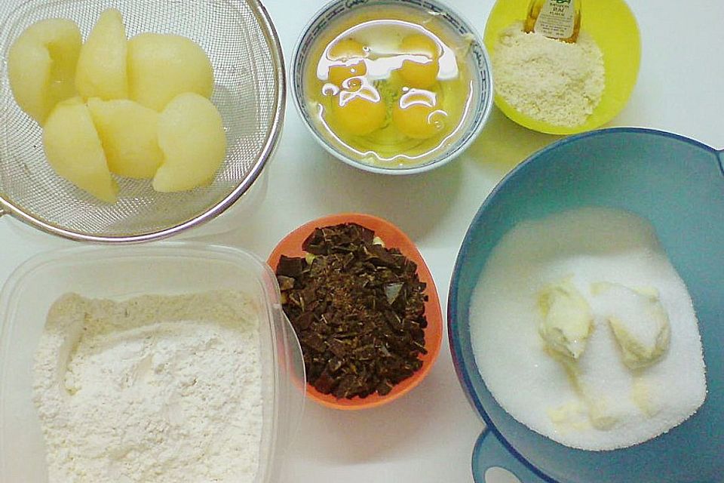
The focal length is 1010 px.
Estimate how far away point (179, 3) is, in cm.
72.8
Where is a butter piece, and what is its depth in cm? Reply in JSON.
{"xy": [636, 323], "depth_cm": 67.7}
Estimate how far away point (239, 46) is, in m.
0.734
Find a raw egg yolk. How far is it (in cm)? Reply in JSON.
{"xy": [418, 115], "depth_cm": 74.1}
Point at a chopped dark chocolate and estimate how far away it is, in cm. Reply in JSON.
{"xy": [354, 311], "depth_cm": 69.4}
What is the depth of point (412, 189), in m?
0.762
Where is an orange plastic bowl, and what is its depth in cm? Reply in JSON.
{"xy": [423, 275], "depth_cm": 72.2}
